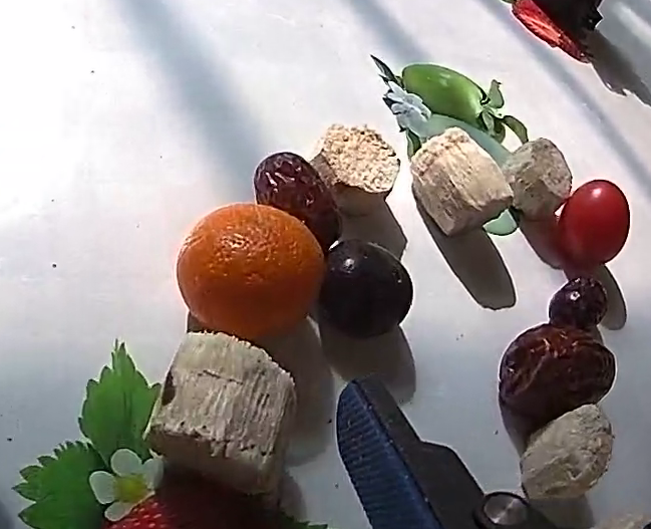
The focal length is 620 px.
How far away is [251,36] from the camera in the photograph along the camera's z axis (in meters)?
0.229

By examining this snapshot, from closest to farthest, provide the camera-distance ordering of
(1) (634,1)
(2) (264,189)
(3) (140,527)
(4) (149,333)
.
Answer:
(3) (140,527), (4) (149,333), (2) (264,189), (1) (634,1)

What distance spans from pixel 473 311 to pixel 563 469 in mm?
61

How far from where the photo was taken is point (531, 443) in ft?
0.573

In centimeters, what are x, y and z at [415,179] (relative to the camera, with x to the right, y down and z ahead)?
(3.2, -2.8, 20.9)

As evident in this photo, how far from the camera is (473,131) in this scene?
25.2 centimetres

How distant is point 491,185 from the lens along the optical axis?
0.642 ft

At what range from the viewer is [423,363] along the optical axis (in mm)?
179

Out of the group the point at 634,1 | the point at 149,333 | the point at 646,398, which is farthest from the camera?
the point at 634,1

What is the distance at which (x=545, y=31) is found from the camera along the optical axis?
346 millimetres

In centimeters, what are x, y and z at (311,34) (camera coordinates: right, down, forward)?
(-0.3, -9.4, 24.4)

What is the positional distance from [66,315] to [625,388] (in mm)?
194

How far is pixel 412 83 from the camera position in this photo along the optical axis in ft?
0.831

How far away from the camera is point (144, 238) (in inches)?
6.39

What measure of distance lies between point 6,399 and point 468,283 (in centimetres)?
14.5

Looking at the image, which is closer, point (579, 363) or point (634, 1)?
point (579, 363)

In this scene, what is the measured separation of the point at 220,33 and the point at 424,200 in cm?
10.0

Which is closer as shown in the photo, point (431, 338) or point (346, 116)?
point (431, 338)

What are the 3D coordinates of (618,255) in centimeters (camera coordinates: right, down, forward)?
(13.0, -0.2, 24.9)

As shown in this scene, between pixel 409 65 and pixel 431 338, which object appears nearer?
pixel 431 338

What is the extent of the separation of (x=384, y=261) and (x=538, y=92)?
7.16 inches

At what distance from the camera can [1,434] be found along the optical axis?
0.397 ft

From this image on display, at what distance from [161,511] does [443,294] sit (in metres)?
0.110
